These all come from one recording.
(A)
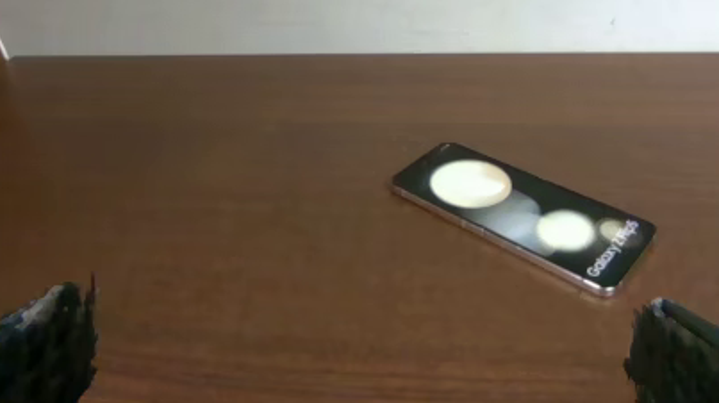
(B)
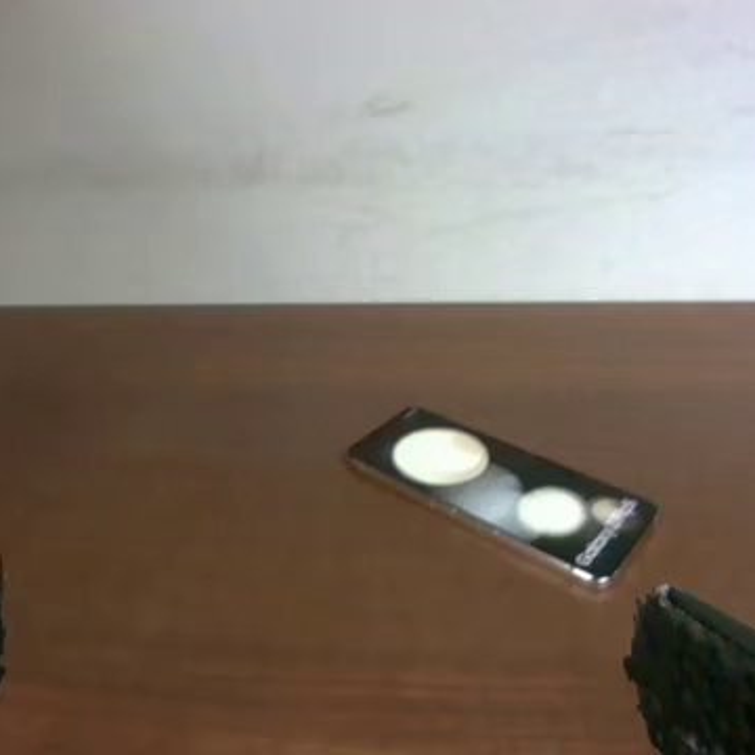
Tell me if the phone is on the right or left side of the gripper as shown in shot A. right
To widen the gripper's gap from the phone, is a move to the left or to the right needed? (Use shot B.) left
